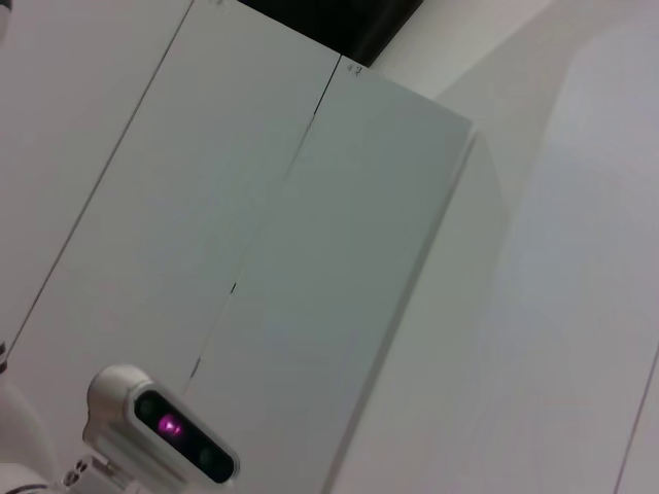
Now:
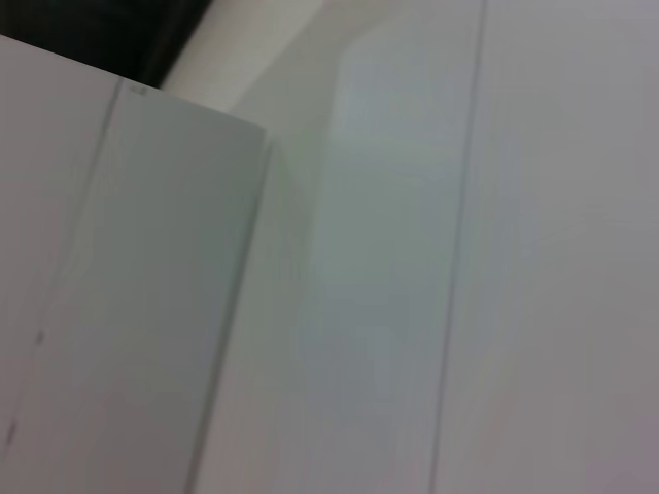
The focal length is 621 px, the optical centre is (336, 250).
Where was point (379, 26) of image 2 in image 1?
[622, 26]
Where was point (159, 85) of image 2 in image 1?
[371, 67]
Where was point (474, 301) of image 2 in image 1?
out of view
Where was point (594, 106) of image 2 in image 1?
out of view
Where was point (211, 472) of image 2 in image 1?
[362, 446]
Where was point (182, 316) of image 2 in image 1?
[358, 292]
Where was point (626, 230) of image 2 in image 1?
out of view
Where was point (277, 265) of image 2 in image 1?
[461, 260]
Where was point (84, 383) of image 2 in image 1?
[263, 335]
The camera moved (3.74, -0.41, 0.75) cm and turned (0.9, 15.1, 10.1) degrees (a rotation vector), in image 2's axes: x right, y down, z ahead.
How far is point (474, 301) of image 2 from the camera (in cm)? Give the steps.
Same point in image 1: out of view, so can't triangulate
Depth by eye ≈ 66.4 cm
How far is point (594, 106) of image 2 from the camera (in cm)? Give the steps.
Same point in image 1: out of view, so can't triangulate
Depth by eye ≈ 59.1 cm
